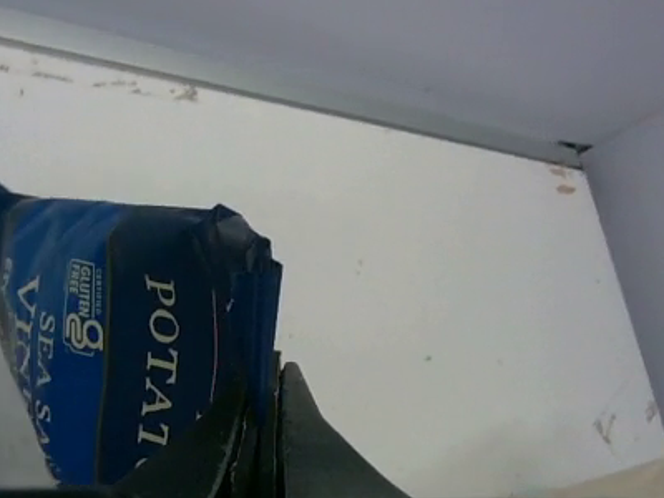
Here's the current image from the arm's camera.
### Give the depth of the surface at x=500, y=332 relative to the camera.
517 mm

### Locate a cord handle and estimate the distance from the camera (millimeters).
Not in view

### At which pixel can you see a packet, and how far away, in millimeters?
x=115, y=339, 152 mm

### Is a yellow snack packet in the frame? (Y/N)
N

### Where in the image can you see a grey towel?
No grey towel visible

